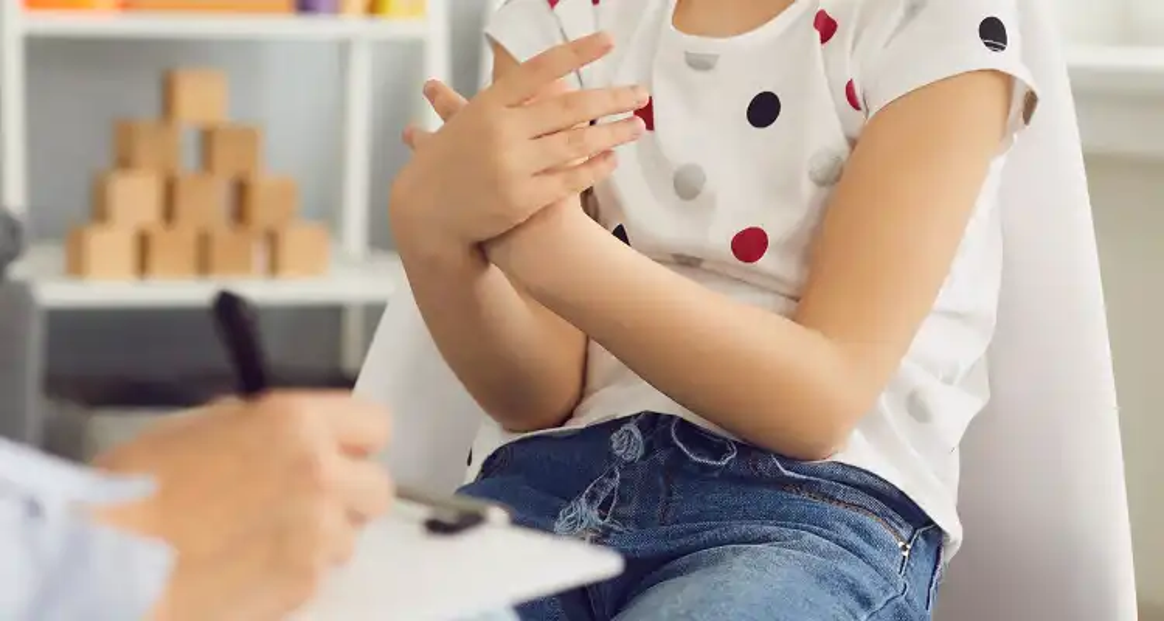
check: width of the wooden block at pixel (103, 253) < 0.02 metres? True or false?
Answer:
false
